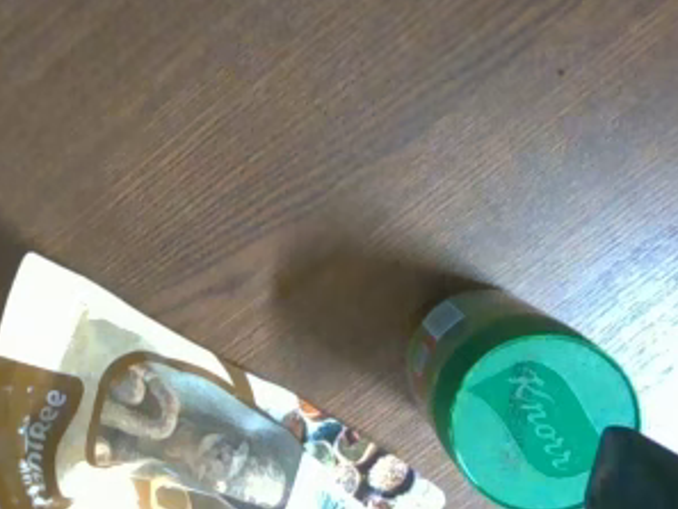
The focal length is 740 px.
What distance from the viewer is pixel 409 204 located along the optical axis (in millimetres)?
345

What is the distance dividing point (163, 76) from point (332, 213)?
9.9 cm

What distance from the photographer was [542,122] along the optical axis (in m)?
0.345

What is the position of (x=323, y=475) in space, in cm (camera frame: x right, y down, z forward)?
(-0.9, 9.8, 34.0)

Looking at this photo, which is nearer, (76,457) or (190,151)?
(76,457)

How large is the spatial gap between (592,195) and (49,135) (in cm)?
24.8

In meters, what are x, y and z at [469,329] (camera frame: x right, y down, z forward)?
(0.048, 0.028, 0.296)

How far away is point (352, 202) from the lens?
0.343 m

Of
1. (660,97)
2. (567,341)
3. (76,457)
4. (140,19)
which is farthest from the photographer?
(660,97)

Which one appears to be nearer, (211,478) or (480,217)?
(211,478)

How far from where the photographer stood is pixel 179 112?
32.9cm

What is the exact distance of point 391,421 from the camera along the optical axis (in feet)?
1.177

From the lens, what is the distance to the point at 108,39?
32.1 cm

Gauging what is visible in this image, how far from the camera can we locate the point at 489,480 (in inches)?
10.87

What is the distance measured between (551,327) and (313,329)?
110mm

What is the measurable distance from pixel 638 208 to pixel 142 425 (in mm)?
238

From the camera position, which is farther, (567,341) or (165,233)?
(165,233)

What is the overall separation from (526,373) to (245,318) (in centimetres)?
12.9

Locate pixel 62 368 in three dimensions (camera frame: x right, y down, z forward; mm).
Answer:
(-123, 51, 319)

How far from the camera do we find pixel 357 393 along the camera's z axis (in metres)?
0.355

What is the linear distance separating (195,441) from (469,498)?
13.4 cm

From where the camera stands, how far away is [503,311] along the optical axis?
303mm

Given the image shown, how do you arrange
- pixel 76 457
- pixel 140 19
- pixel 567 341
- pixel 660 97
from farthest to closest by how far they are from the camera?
1. pixel 660 97
2. pixel 140 19
3. pixel 76 457
4. pixel 567 341
